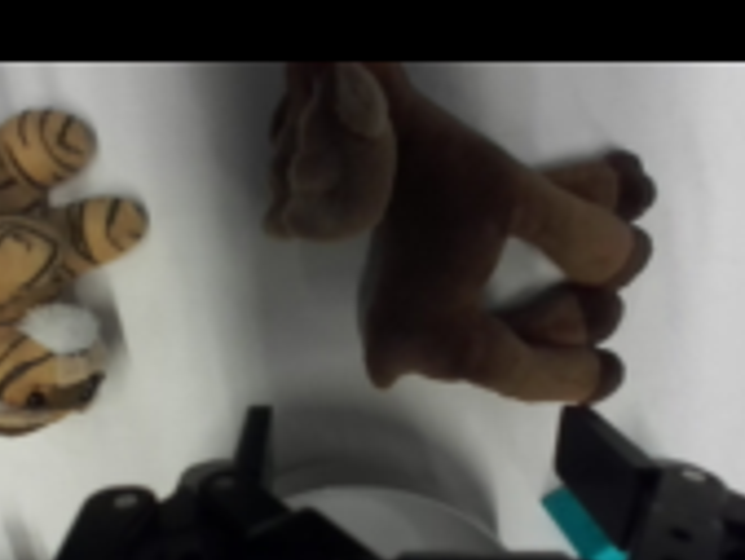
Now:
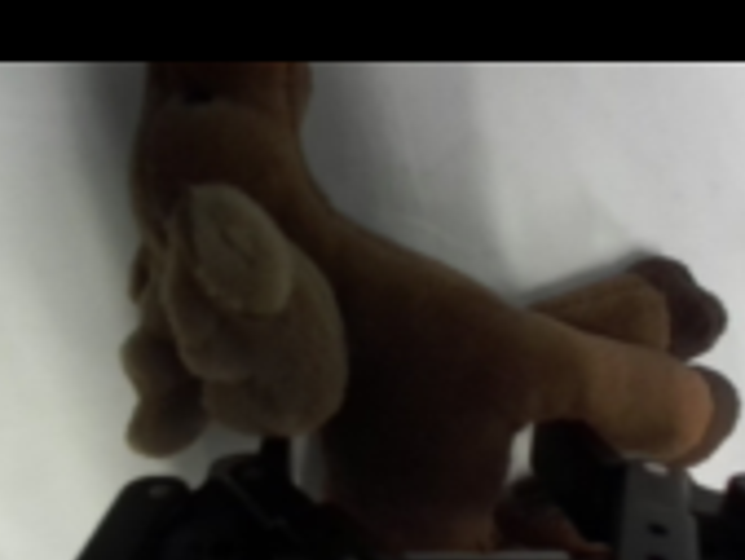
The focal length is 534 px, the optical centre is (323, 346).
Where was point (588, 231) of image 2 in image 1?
[577, 126]
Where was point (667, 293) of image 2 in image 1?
[620, 173]
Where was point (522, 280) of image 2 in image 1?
[527, 155]
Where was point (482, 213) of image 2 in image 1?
[506, 104]
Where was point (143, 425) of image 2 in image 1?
[273, 215]
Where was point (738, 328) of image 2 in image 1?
[670, 207]
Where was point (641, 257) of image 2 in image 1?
[611, 150]
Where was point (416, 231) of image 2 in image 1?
[460, 112]
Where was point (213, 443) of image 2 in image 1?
[305, 245]
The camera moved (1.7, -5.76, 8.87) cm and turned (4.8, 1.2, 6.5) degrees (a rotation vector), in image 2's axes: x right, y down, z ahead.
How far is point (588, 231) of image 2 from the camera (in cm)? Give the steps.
Same point in image 1: (577, 126)
Lens distortion: small
Corrected for the turn = (577, 126) rotated by (-4.8, -1.2, -6.5) degrees = (533, 153)
Shift in y = 153 - 231 = -78 px
Pixels from centre = 153 - 346 = -193 px
Depth = (focal length * move down - pixels from centre * move ahead) / shift = (534 * (-5.76) - (-193) * 8.87) / (-78) = (-3075.84 - (-1711.91)) / (-78) = -1363.93 / (-78) = 17.5 cm
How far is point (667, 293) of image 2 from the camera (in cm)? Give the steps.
Same point in image 1: (620, 173)
Lens distortion: small
Corrected for the turn = (620, 173) rotated by (-4.8, -1.2, -6.5) degrees = (580, 192)
Shift in y = 192 - 293 = -101 px
Pixels from centre = 192 - 346 = -154 px
Depth = (focal length * move down - pixels from centre * move ahead) / shift = (534 * (-5.76) - (-154) * 8.87) / (-101) = (-3075.84 - (-1365.98)) / (-101) = -1709.86 / (-101) = 16.9 cm
